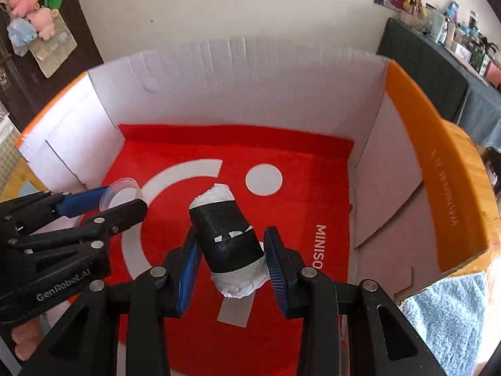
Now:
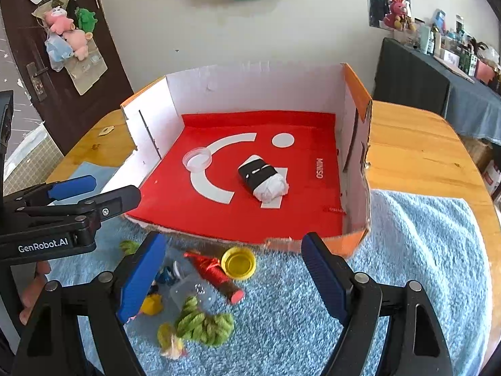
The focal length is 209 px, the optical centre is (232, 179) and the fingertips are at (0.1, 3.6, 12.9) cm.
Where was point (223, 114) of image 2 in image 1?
[178, 126]
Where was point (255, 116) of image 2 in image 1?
[225, 132]
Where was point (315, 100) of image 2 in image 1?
[326, 115]
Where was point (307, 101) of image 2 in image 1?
[313, 116]
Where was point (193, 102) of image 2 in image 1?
[131, 108]
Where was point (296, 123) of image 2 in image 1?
[289, 148]
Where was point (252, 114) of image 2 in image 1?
[220, 129]
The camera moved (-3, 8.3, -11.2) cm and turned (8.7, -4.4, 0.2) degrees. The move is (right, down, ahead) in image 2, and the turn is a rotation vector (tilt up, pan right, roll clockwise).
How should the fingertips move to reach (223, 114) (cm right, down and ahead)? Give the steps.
Match in image 1: (178, 126)
Lens distortion: small
Corrected for the turn = (178, 126) rotated by (-8.7, 4.4, -0.2) degrees = (196, 160)
Disparity in y = 160 - 114 = 46 px
Pixels from centre = 160 - 179 = -19 px
Depth = (focal length * move down - pixels from centre * move ahead) / disparity = (209 * 8.3 - (-19) * (-11.2)) / 46 = (1734.7 - 212.8) / 46 = 1521.9 / 46 = 33.1 cm
Right of the camera: about -1.4 cm
Down from the camera: about -10.7 cm
From the fingertips = (right, down, depth) - fingertips = (-1.4, -10.7, 33.1) - (0.1, 3.6, 12.9) = (-1.5, -14.3, 20.2) cm
Between the fingers? no
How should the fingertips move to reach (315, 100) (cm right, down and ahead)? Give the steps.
Match in image 1: (326, 115)
Lens distortion: too large to triangulate
Depth: about 26.4 cm
Right of the camera: about 11.8 cm
Down from the camera: about -11.2 cm
From the fingertips = (right, down, depth) - fingertips = (11.8, -11.2, 26.4) - (0.1, 3.6, 12.9) = (11.7, -14.8, 13.5) cm
Between the fingers? no
